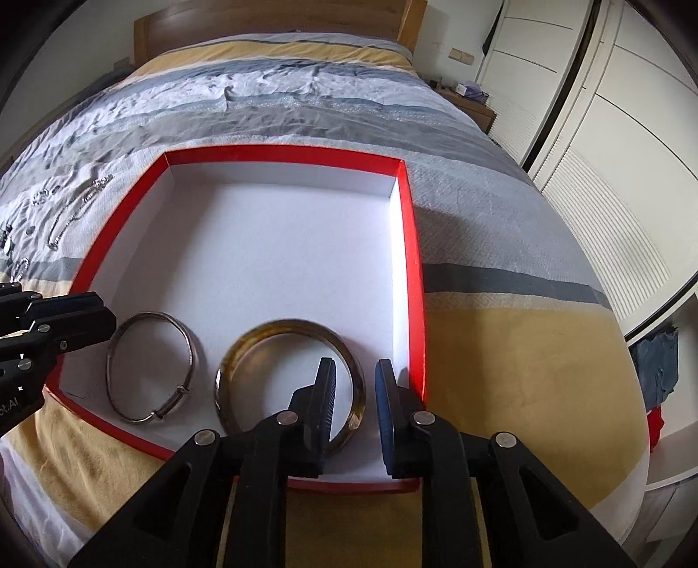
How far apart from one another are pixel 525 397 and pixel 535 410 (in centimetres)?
1.2

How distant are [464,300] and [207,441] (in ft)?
0.525

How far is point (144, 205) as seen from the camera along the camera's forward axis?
15.7cm

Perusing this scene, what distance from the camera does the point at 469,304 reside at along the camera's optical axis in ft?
0.539

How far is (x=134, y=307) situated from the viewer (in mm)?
131

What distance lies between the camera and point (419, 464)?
0.065 meters

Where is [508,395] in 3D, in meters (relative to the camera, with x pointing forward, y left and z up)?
(0.133, -0.090, -0.058)

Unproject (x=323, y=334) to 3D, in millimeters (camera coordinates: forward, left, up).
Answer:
(140, 17, -20)

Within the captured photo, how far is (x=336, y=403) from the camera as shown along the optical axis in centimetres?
12.6

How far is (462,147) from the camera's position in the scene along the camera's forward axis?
331 millimetres

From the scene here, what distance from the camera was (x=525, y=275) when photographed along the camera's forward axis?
193 mm

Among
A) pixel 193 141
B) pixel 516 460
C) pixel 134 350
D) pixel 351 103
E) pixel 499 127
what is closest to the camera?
pixel 516 460

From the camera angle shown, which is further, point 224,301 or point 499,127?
point 499,127

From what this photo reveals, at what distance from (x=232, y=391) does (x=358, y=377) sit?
0.065 m

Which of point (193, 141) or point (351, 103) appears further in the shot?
point (351, 103)

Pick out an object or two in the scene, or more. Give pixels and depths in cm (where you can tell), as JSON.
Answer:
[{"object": "red tray", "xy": [410, 244], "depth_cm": 14.0}, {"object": "brown bangle", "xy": [241, 351]}, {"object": "thin silver bangle", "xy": [117, 349]}]

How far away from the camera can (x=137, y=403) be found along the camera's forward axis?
0.338 feet

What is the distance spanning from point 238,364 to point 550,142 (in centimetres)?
138.6
